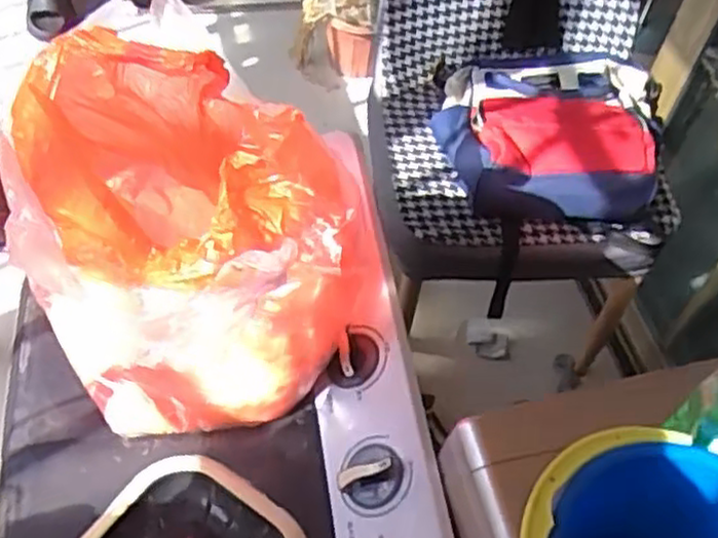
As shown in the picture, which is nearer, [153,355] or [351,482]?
[153,355]

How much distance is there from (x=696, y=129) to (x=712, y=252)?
21.2 centimetres

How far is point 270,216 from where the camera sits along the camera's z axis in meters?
0.673

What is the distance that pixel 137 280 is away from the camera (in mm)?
665

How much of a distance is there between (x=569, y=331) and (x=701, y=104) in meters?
0.477

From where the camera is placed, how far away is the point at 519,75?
1.253 meters

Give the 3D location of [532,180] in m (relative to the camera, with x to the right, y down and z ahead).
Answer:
(0.238, -0.122, 1.054)

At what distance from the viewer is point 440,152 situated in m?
1.185

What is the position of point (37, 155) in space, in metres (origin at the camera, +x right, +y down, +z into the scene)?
(-0.253, -0.089, 0.609)

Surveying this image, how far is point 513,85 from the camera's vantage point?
1.250 metres

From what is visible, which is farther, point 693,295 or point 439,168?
point 693,295

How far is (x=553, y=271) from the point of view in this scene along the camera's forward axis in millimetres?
1171

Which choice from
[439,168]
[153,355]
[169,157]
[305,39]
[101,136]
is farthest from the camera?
[305,39]

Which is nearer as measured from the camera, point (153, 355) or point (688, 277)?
point (153, 355)

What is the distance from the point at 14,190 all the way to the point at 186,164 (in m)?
0.170

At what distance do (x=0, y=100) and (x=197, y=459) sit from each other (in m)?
1.540

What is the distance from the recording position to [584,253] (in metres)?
1.131

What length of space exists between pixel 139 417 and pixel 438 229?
582 mm

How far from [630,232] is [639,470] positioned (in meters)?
0.732

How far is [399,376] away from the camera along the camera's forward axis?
680mm

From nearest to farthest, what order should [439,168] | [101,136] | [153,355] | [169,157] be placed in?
[153,355], [101,136], [169,157], [439,168]

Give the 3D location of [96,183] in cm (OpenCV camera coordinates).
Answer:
(-21.8, -7.1, 63.9)

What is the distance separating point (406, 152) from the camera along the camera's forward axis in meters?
1.217
